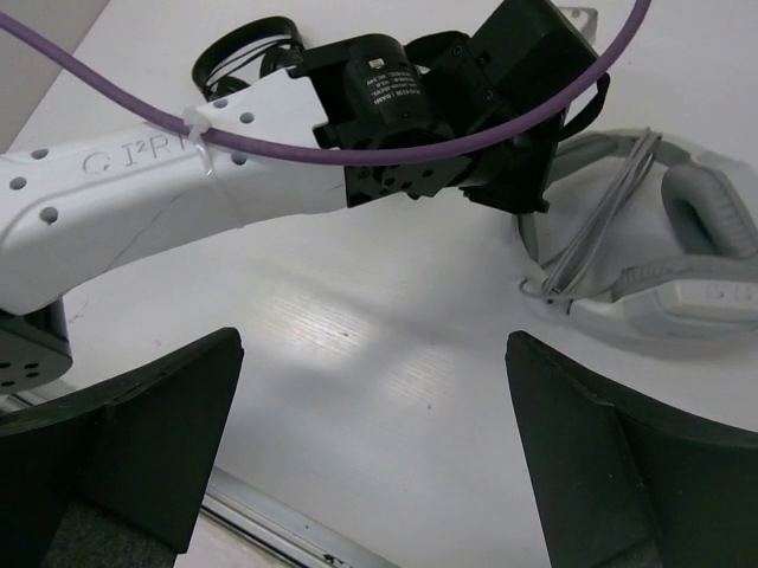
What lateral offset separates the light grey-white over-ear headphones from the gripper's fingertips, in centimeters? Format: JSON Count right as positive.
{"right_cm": 22.6}
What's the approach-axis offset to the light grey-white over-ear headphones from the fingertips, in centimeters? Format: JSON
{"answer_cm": 12.4}
